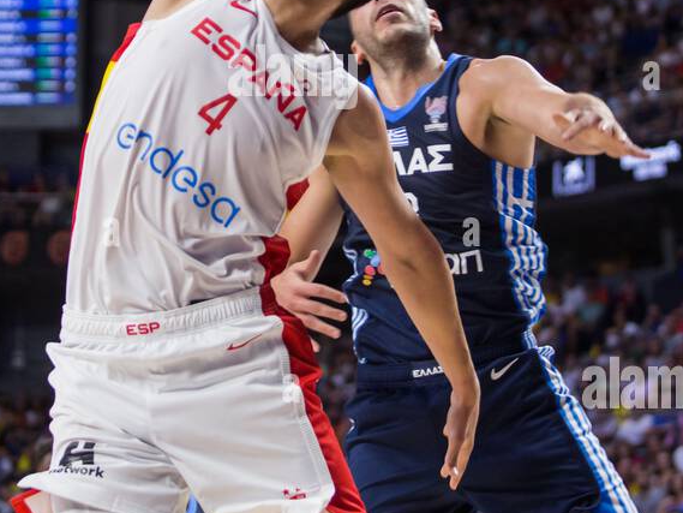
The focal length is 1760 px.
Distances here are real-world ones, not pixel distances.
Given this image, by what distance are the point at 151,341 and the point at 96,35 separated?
1502cm

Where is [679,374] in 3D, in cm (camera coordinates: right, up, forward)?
(255, -88, 1347)

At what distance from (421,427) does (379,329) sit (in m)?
0.32

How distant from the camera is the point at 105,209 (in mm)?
3705

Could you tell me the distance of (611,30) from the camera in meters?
16.8

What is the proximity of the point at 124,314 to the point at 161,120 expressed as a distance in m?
0.41

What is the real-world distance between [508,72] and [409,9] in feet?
1.36

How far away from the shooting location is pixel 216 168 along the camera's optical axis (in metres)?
3.70

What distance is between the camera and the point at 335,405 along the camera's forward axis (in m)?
14.4

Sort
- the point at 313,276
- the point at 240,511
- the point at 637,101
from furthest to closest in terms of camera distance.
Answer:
the point at 637,101 → the point at 313,276 → the point at 240,511

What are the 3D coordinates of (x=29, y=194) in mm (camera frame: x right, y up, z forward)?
(-3132, 624, 17607)

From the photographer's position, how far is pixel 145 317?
3.66m

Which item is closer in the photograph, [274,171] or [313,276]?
[274,171]

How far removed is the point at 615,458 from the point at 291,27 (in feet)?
30.1

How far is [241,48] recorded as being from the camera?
3780mm

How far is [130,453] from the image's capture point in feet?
11.8

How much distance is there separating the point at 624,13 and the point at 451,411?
1325 cm

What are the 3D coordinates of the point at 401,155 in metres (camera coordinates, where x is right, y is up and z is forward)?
(0.18, 0.30, 5.16)

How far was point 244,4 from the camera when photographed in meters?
3.86

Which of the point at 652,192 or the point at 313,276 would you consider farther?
the point at 652,192

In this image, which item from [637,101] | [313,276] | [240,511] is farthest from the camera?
[637,101]

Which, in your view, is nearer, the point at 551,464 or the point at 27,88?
the point at 551,464

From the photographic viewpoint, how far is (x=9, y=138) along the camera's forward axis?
18.8 m
